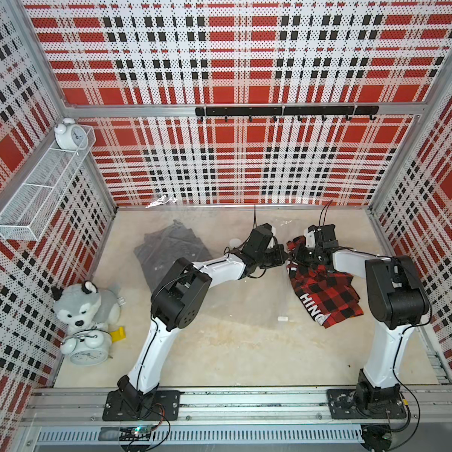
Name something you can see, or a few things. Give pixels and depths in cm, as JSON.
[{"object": "grey husky plush toy", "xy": [83, 306], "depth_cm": 73.9}, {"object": "white wire mesh shelf", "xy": [26, 216], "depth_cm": 69.4}, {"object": "aluminium mounting rail", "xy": [449, 404], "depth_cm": 76.0}, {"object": "black hook rail", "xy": [323, 111], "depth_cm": 89.3}, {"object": "yellow small block", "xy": [119, 335], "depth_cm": 85.0}, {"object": "white alarm clock on shelf", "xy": [69, 135], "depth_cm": 81.0}]
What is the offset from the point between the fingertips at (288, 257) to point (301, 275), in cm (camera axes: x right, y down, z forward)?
4.7, 6.7, 0.2
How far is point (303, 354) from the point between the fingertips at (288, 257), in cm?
31.7
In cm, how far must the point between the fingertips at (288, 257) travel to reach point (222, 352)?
38.7
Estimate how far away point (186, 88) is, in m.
0.88
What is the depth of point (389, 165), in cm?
110.8
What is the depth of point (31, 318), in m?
0.78
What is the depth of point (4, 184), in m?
0.69
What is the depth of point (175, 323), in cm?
57.2
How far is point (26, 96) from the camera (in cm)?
76.9
